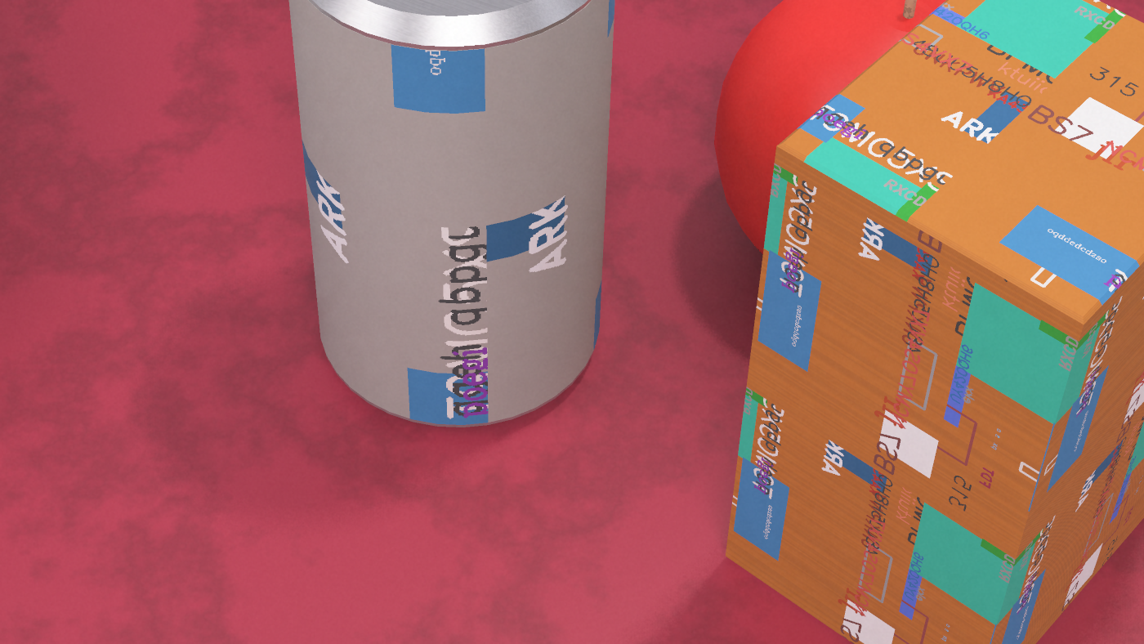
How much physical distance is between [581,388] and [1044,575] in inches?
4.84

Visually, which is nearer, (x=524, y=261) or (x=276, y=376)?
(x=524, y=261)

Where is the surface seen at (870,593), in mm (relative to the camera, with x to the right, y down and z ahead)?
(61, 56, 459)

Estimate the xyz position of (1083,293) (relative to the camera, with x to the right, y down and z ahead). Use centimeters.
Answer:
(8.5, -0.5, 37.4)

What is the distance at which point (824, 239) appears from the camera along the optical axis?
1.321 feet

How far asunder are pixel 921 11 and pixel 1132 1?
0.143 meters

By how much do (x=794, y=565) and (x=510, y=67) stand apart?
0.406 feet

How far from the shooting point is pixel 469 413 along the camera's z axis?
0.504 meters

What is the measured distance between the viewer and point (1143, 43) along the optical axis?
41.6 centimetres

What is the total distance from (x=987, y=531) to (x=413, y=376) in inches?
5.46

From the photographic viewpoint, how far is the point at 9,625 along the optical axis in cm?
47.4

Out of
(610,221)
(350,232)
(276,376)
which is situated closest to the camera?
(350,232)

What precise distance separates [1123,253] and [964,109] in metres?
0.042

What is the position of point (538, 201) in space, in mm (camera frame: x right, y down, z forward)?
(-7, -25, 461)

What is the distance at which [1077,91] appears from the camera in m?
0.407

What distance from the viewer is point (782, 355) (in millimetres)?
432

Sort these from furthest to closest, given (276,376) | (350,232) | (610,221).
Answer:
(610,221) → (276,376) → (350,232)

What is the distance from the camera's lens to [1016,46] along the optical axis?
41.5 centimetres

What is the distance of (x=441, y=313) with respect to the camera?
478 mm

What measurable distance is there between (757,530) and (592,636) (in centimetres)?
4.2

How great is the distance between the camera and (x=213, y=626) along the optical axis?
0.475 m

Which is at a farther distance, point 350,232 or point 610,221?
point 610,221
